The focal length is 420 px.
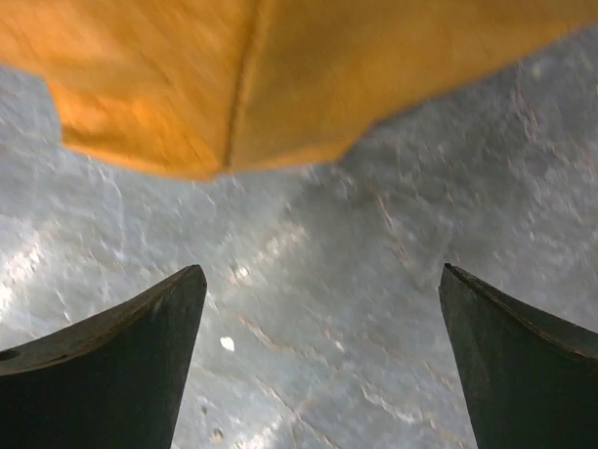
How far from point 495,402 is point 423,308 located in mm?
94

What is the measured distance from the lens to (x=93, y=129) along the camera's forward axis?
0.149 metres

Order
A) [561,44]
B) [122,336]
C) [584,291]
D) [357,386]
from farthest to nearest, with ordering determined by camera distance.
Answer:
1. [357,386]
2. [584,291]
3. [561,44]
4. [122,336]

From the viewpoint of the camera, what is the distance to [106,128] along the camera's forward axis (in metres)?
0.147

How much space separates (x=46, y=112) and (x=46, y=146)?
1.4 centimetres

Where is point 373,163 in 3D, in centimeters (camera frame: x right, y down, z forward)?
(3.1, -2.5, 16.9)

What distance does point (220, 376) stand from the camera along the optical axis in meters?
0.219

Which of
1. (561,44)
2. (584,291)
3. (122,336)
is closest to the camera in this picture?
(122,336)

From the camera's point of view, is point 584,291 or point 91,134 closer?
point 91,134

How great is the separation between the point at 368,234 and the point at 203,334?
3.77 inches

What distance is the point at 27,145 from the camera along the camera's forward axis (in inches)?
7.17

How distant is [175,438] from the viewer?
0.239 metres

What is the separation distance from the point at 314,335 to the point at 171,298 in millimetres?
99

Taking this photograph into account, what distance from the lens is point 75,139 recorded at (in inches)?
5.95

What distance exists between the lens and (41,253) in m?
0.202

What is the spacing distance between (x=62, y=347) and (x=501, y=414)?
0.097 metres

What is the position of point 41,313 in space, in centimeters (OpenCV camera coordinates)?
(-12.7, 4.4, 21.5)

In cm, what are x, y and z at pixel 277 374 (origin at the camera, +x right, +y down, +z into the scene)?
(-1.1, 7.6, 21.5)

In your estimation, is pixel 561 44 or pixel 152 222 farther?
pixel 152 222

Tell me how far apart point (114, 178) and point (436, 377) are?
0.580 feet

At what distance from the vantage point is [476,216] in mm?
173

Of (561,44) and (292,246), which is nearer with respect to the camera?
(561,44)

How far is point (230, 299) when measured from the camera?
201 millimetres
